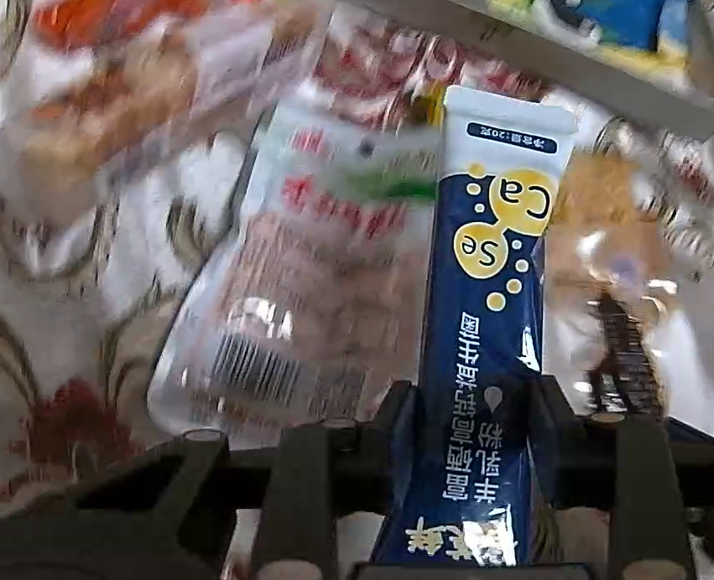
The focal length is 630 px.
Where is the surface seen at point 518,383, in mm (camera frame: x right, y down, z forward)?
(40, 24, 153)

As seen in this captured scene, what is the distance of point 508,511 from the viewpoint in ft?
0.463

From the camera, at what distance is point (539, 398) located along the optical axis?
129 mm

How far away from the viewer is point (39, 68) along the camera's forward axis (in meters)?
0.222

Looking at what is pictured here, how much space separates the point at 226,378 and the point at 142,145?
84mm

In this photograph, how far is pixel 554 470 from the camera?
101mm

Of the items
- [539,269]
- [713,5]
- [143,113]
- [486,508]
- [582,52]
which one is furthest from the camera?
[713,5]

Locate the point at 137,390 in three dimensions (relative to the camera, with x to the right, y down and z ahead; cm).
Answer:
(-7.4, 3.4, 19.7)

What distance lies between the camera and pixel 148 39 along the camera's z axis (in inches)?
7.81

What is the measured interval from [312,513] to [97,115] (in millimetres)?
150

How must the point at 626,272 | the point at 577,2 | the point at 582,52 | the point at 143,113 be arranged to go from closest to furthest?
the point at 143,113, the point at 626,272, the point at 582,52, the point at 577,2

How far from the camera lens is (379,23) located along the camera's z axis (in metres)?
0.300

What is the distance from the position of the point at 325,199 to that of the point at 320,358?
2.63 inches

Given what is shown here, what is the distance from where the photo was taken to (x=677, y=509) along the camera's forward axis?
0.226 feet

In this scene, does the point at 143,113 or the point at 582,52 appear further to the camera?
the point at 582,52

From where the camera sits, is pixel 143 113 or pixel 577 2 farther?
pixel 577 2

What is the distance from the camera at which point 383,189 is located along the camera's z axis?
0.264 m

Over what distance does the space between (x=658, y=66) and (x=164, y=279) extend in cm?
33.4

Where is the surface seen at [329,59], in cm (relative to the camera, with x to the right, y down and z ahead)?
(-1.5, -10.7, 27.8)

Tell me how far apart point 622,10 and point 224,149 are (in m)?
0.314

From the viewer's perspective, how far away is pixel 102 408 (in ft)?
0.592

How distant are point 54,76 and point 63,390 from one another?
0.129 meters
